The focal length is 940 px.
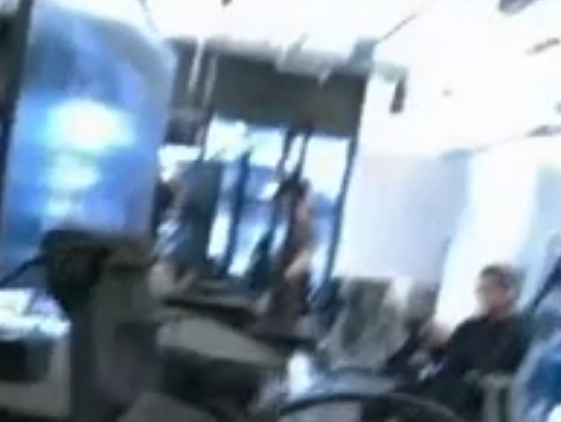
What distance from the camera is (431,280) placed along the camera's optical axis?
5.108 m

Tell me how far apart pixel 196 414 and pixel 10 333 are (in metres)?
0.681

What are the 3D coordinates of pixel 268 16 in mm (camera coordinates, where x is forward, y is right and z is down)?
(5023, -81, -976)

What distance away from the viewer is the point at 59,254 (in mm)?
769

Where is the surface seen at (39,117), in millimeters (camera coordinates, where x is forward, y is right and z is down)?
(1078, -278, -105)

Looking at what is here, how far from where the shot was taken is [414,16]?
16.948 ft

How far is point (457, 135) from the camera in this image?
5196 mm

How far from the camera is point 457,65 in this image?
5.203m

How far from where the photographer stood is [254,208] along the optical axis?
5010 mm

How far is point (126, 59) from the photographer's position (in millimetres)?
1384

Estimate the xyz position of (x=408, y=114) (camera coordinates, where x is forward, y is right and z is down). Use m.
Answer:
(5.153, 0.646, -0.481)

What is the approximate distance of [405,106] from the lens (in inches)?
202.87

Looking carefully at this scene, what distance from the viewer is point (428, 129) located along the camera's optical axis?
5.171 metres

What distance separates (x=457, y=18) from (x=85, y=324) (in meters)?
4.728
